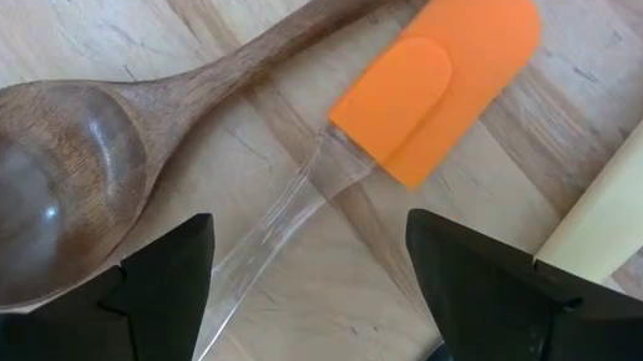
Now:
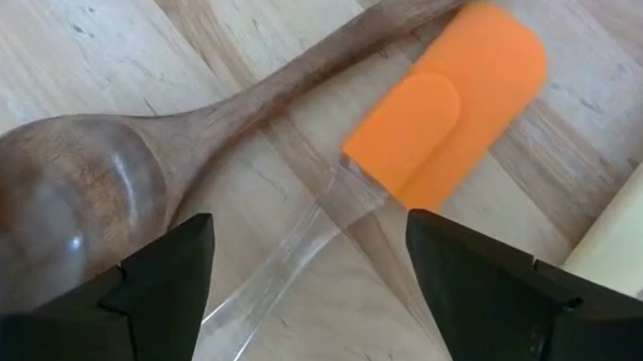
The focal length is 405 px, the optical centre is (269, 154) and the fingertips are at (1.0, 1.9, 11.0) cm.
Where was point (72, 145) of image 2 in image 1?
[48, 112]
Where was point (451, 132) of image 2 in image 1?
[441, 100]
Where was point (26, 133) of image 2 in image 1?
out of view
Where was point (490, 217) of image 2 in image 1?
[479, 187]
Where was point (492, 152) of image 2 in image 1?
[483, 120]
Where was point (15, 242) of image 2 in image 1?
out of view
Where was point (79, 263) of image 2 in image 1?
[54, 235]
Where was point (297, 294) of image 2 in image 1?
[281, 267]
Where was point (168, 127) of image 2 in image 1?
[148, 93]
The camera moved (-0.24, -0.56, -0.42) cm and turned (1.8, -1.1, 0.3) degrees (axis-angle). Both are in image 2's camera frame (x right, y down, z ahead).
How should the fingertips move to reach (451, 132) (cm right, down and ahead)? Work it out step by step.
Match in image 1: (441, 100)
Lens distortion: small
With the camera's turn undone = (441, 100) rotated by (-1.8, 1.1, -0.3) degrees = (449, 112)
Shift in y = 112 − 132 = -20 px
Pixels from centre = 112 − 154 = -42 px
Depth = (focal length × move down − pixels from centre × move ahead) ÷ shift = (405 × (-0.56) − (-42) × (-0.42)) ÷ (-20) = (-226.8 − 17.64) ÷ (-20) = -244.44 ÷ (-20) = 12.2 cm
Right of the camera = (x − centre x) × depth ÷ focal length = (451 − 269) × 12.2 ÷ 405 = 5.5 cm
Down from the camera = (y − centre y) × depth ÷ focal length = (132 − 154) × 12.2 ÷ 405 = -0.7 cm
From the fingertips = (right, down, depth) − fingertips = (5.5, -0.7, 12.2) − (1.0, 1.9, 11.0) = (4.5, -2.6, 1.2) cm
If I closed now, would that point be between the fingertips? no
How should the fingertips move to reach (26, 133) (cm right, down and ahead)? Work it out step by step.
Match in image 1: out of view, so can't triangulate
Depth ≈ 11.1 cm
Right of the camera = (x − centre x) × depth ÷ focal length = (26 − 269) × 11.1 ÷ 405 = -6.7 cm
Down from the camera = (y − centre y) × depth ÷ focal length = (133 − 154) × 11.1 ÷ 405 = -0.6 cm
From the fingertips = (right, down, depth) − fingertips = (-6.7, -0.6, 11.1) − (1.0, 1.9, 11.0) = (-7.7, -2.5, 0.1) cm
If I closed now, would that point be between the fingertips? no
